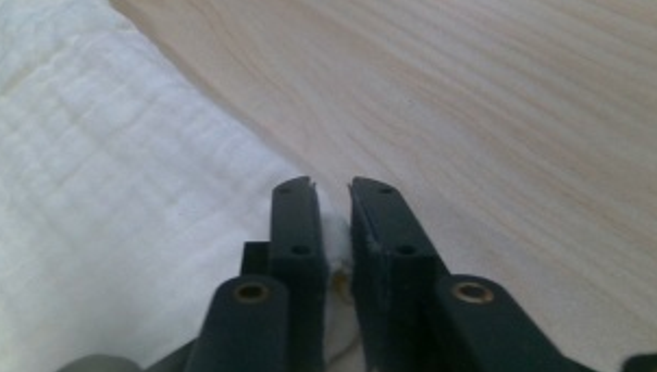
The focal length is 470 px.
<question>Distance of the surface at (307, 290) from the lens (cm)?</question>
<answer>7.5 cm</answer>
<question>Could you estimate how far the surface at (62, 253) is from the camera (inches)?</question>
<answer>4.1 in</answer>
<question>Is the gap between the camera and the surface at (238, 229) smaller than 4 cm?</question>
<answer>no</answer>
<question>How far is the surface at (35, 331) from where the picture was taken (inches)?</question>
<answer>3.7 in</answer>
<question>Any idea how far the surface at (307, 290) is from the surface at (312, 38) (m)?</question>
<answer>0.100 m</answer>
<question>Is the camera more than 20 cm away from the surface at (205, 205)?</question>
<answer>no</answer>
